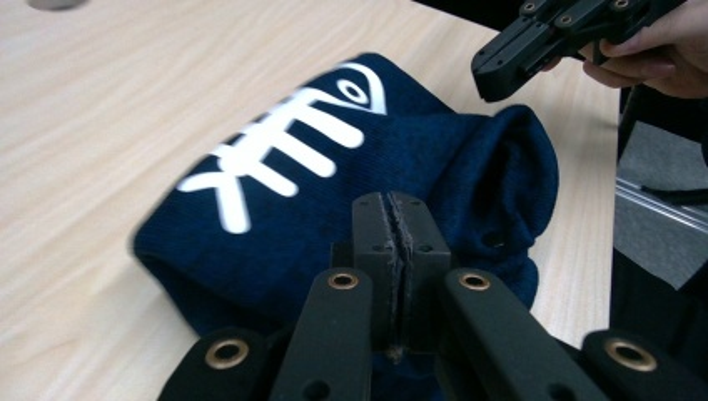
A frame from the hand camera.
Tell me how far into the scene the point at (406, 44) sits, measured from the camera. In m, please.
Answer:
0.371
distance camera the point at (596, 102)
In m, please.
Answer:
0.349
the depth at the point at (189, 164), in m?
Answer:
0.238
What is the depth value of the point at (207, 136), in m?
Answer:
0.255
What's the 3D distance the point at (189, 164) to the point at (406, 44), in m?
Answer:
0.251
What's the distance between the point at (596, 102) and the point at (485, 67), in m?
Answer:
0.237
